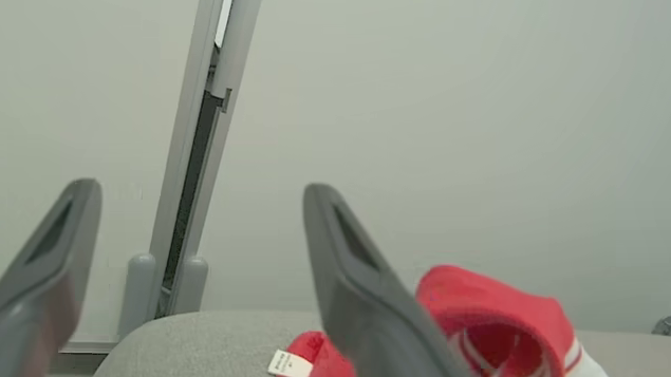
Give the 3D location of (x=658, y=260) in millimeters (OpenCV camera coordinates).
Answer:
(635, 143, 1205)

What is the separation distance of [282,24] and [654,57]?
0.646m

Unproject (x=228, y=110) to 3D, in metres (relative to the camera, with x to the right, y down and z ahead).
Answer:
(-0.143, -0.105, 0.682)

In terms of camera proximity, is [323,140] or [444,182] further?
[444,182]

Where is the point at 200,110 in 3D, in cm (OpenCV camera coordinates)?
(-17.9, -10.4, 66.9)

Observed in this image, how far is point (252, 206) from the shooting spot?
75.9 cm

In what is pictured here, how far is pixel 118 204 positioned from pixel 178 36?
0.240m

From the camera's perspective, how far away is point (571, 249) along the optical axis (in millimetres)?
1083

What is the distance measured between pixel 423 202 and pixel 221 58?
0.411 m

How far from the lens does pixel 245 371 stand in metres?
0.393

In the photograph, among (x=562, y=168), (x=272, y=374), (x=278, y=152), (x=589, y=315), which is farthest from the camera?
(x=589, y=315)

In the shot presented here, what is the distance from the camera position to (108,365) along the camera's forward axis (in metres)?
0.416

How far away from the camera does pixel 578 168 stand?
99.8 cm

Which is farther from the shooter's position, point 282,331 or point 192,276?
point 192,276

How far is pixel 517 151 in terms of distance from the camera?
3.030 ft

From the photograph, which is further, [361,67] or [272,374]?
[361,67]

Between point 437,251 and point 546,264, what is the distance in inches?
9.87

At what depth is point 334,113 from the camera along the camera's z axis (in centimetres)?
75.3

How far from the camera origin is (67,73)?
0.570 metres

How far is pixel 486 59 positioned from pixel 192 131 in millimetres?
446

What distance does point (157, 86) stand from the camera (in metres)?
0.626

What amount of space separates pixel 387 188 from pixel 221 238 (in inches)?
10.64

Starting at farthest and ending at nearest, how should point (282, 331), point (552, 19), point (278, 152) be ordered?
point (552, 19) > point (278, 152) > point (282, 331)
